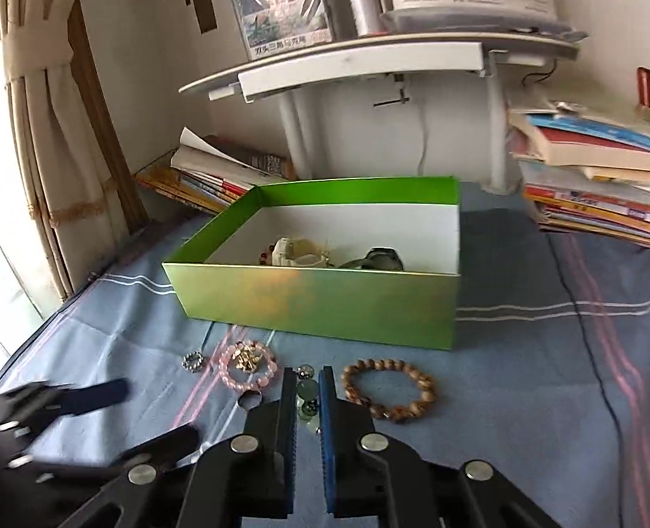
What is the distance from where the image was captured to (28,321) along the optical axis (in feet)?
1.448

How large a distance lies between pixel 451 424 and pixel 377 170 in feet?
1.698

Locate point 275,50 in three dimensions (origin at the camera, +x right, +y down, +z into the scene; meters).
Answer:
(-0.067, -0.306, 0.409)

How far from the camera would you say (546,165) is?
1.050 feet

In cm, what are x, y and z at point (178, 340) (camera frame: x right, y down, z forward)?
(-15.1, 7.7, 32.0)

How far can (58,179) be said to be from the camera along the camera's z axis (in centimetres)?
39.6

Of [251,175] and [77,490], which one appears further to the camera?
[251,175]

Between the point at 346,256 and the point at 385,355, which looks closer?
the point at 385,355

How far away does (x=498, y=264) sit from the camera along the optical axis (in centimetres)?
33.0

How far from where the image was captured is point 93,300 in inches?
16.98

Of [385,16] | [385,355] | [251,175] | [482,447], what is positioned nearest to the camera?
[482,447]

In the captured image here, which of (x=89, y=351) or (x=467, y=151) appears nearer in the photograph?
(x=89, y=351)

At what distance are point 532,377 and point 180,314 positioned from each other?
357 millimetres

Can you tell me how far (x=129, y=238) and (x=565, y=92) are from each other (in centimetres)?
75.0

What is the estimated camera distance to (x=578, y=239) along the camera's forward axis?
328 millimetres

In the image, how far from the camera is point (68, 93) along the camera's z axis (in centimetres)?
37.1

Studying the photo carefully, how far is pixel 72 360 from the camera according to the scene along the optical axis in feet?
1.041

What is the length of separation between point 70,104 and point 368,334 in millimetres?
550

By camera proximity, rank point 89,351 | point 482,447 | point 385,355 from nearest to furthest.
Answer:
point 482,447, point 385,355, point 89,351

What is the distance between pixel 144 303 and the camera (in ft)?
1.280

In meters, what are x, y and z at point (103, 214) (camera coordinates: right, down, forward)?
(-0.378, -0.093, 0.488)

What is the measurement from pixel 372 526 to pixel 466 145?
58.4cm

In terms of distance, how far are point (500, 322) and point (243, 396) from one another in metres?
0.226
